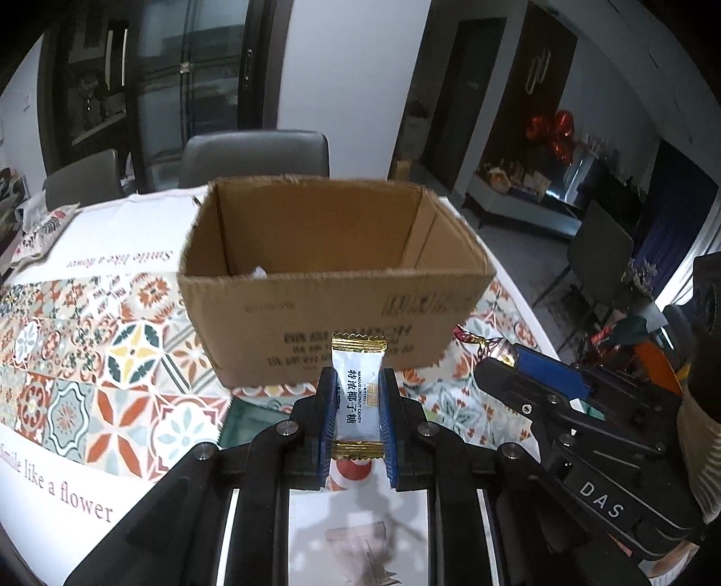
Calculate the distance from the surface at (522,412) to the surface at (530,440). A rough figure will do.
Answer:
24 cm
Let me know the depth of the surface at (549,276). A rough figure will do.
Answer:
194 cm
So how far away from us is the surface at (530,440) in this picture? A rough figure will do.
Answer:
26 cm
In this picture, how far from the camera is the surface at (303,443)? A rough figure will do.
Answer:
8 cm
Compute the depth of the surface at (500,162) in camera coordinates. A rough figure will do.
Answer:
204 cm
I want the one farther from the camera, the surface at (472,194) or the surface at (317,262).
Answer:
The surface at (472,194)
